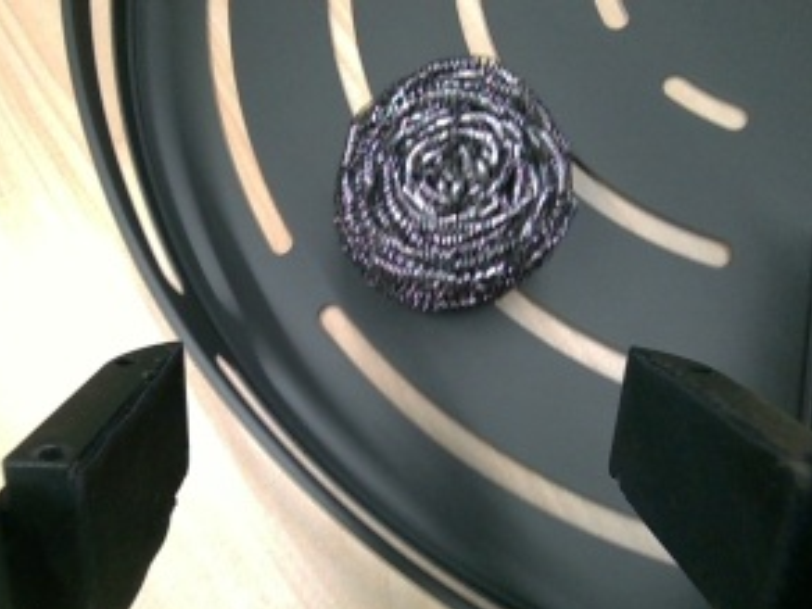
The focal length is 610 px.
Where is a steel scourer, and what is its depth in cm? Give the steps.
Pixel: (454, 179)
Opposite edges: (360, 265), (543, 108)
Span in the image = sqrt((543 - 360)**2 + (265 - 108)**2) = 241 px
Physical span ~ 5.6 cm
Depth = focal length * physical span / span in the image = 610 * 5.6 / 241 = 14.2 cm
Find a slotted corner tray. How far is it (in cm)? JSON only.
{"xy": [643, 84], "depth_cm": 17.4}
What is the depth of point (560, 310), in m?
0.17
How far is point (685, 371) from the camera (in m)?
0.08
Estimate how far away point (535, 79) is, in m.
0.18
